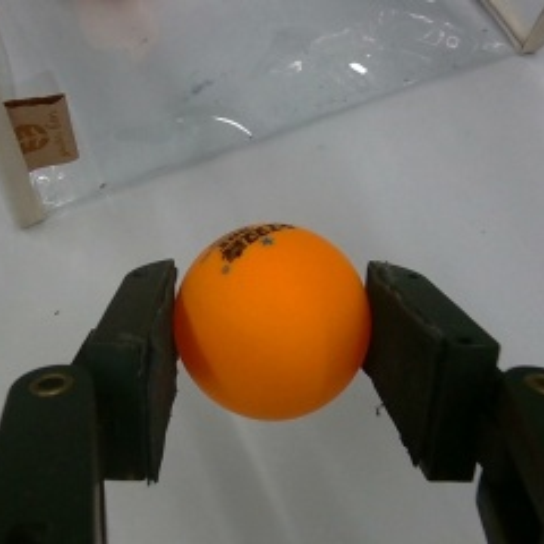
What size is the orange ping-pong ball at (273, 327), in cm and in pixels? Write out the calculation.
Physical size ≈ 3.2 cm
Endpoints: (273, 225), (273, 420)
Size in the image = 420 - 225 = 195 px
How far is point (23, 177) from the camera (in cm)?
16.0
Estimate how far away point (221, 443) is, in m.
0.16
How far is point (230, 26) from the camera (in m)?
0.23
